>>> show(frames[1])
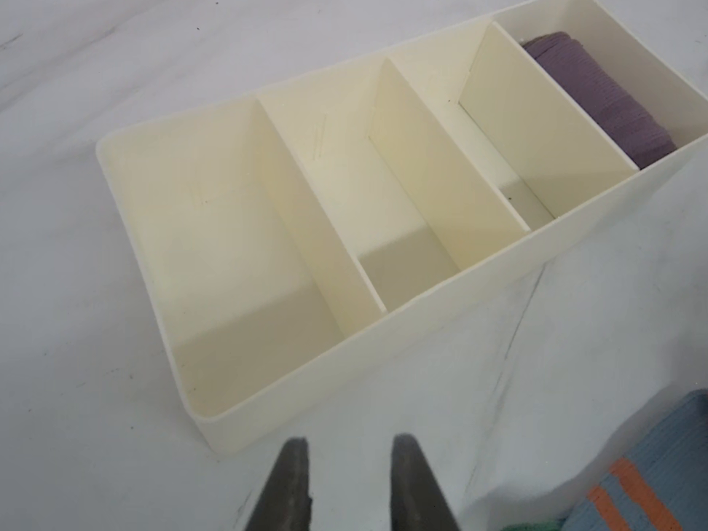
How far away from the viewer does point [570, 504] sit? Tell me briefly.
Close to 23.2 centimeters.
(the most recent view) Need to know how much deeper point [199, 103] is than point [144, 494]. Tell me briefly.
8.7 centimeters farther.
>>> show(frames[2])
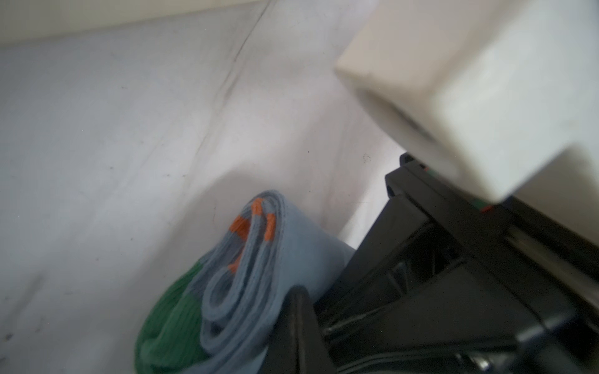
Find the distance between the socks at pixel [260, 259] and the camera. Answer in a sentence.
I'd say 7.8 centimeters.
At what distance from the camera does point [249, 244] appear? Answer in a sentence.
It's 8.3 centimeters away.
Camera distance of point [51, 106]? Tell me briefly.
7.6 centimeters, roughly.
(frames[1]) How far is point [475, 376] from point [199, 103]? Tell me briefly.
Close to 21.8 centimeters.
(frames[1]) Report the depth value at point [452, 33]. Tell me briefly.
25.7 centimeters or so.
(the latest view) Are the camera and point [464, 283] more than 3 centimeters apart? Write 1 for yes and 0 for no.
1
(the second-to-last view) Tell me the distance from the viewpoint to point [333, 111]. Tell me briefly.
Approximately 25.8 centimeters.
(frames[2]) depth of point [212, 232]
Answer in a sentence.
The camera is 10.4 centimeters from point [212, 232].
